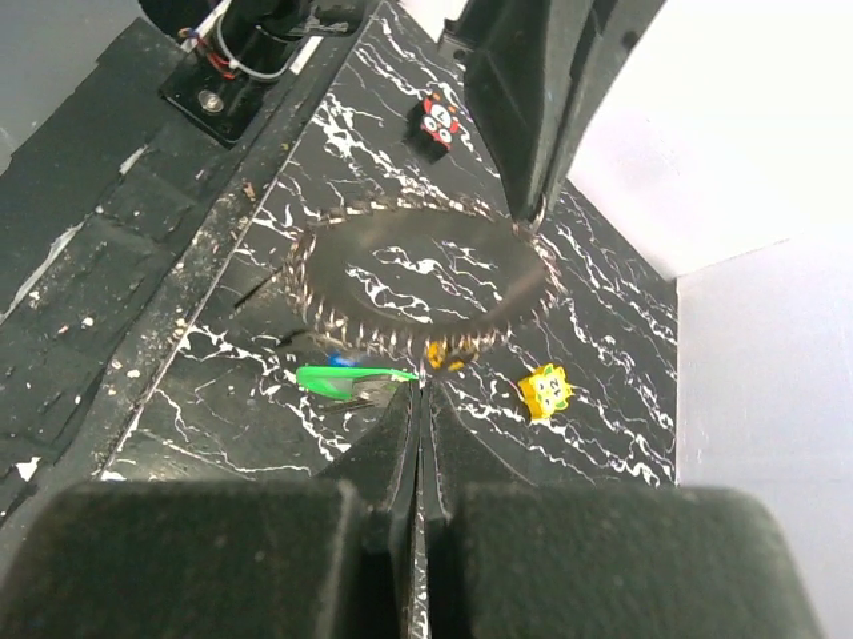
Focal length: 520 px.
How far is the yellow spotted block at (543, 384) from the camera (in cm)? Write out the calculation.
Actual size: about 5.6 cm
Opposite edges: (536, 368), (556, 412)
Size in pixels = sqrt((556 - 536)^2 + (412 - 368)^2) = 48 px
Depth = focal length * actual size / size in pixels = 520 * 5.6 / 48 = 60.7 cm
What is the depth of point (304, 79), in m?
0.53
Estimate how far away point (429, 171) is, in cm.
60.5
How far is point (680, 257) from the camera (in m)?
0.96
